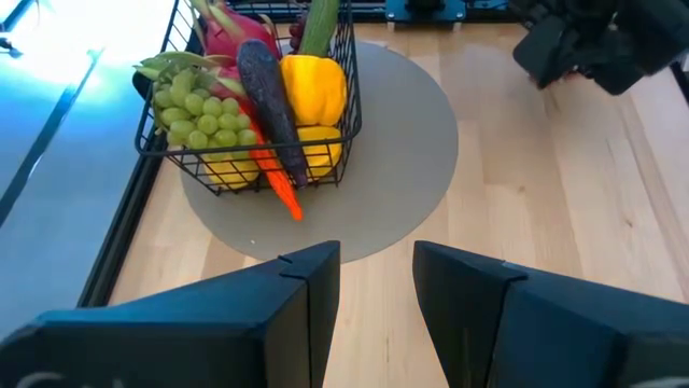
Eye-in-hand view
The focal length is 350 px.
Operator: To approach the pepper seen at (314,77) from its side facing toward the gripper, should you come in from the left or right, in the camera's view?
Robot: right
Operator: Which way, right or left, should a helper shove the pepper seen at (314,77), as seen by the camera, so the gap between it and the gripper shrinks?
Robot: right
